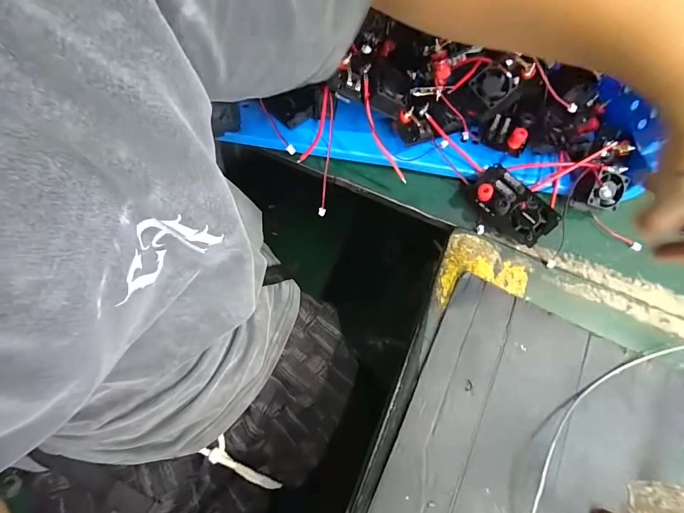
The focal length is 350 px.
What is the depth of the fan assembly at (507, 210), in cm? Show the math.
Edge pixels: (471, 180), (544, 236)
Real span: about 10.6 cm
Apparent span = sqrt((544 - 471)^2 + (236 - 180)^2) = 92 px
Distance from the camera = focal length * real span / apparent span = 350 * 10.6 / 92 = 40.3 cm
